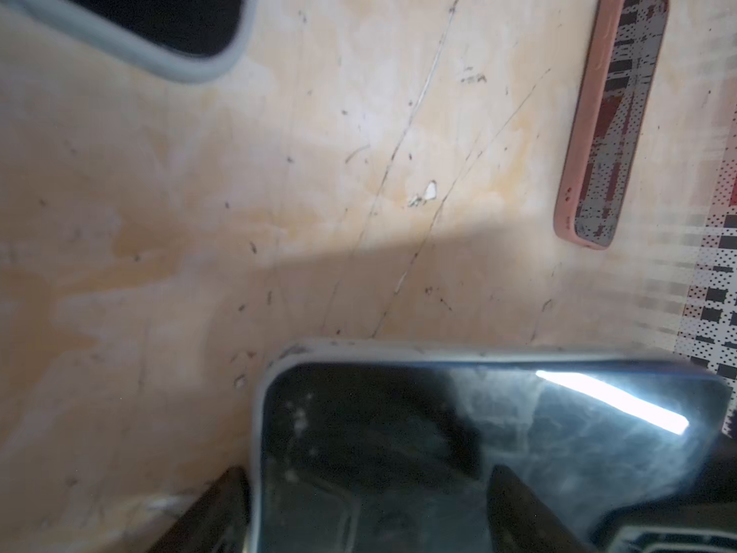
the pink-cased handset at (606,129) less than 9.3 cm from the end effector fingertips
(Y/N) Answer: N.
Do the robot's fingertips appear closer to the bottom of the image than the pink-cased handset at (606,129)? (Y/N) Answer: Y.
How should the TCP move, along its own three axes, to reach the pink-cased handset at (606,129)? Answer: Right 13.5 cm, up 8.1 cm, forward 14.2 cm.
